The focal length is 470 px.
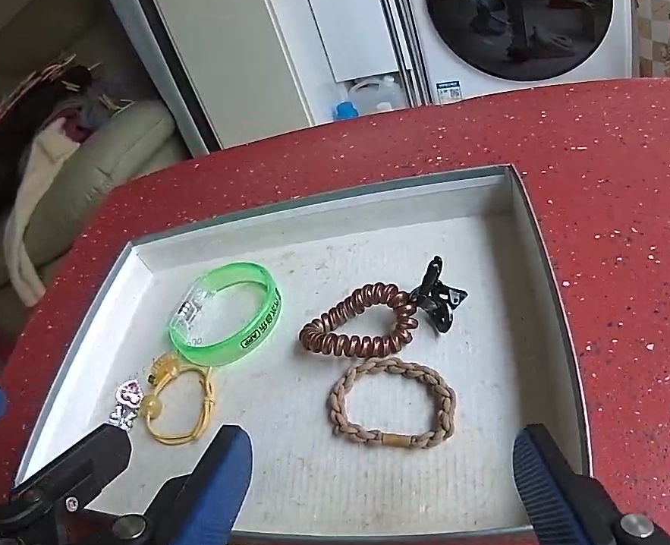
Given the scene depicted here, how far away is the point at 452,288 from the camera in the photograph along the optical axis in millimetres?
254

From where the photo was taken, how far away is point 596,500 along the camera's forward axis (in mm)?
70

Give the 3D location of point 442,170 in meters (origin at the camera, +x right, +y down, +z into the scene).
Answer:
(0.081, -0.079, 0.344)

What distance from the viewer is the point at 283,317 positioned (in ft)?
0.91

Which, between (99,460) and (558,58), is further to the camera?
(558,58)

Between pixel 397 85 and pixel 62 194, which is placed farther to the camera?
pixel 397 85

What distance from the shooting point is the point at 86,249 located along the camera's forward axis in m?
0.47

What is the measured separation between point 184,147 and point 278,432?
1.18 m

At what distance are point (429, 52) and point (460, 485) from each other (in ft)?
3.98

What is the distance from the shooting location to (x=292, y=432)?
0.22 m

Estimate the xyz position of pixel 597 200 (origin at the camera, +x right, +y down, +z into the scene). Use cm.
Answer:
(17.2, -5.2, 27.2)

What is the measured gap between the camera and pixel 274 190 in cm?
40.2

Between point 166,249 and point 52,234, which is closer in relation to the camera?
point 166,249

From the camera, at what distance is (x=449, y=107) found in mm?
426

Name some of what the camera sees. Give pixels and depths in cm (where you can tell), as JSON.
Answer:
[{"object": "yellow cord bracelet", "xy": [181, 403]}, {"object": "silver-pink ring", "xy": [126, 403]}, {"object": "green bangle", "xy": [227, 312]}, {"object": "tan braided band", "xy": [394, 403]}, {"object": "shallow white tray", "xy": [318, 494], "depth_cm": 19.0}]

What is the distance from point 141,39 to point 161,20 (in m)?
0.08

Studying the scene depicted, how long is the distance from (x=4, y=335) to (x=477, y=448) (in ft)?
4.87

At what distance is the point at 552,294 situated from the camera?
0.634 feet
